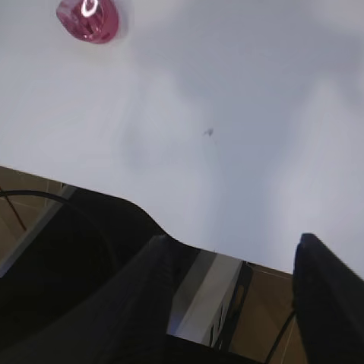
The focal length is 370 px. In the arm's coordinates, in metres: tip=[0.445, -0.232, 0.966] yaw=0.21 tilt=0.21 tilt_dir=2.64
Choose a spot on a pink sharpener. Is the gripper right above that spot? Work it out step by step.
Pink sharpener: at (89, 17)
Spot straight below the gripper: (262, 137)
Error right in the picture ≈ -0.125 m
Error up in the picture ≈ 0.085 m
Picture right, in the arm's axes = (cos(yaw), sin(yaw)) = (cos(0.21), sin(0.21)) = (0.978, 0.208)
Picture up, in the arm's axes = (-sin(yaw), cos(yaw)) = (-0.208, 0.978)
Move = error right · picture right + error up · picture up = -0.125 · (0.978, 0.208) + 0.085 · (-0.208, 0.978) = (-0.140, 0.057) m
Goal = tip + move = (0.445, -0.232) + (-0.140, 0.057) = (0.305, -0.175) m
Distance to move = √((-0.140)² + 0.057²) = 0.151 m
Lined up (within 0.02 m)? 0.151 ≥ 0.02, so no
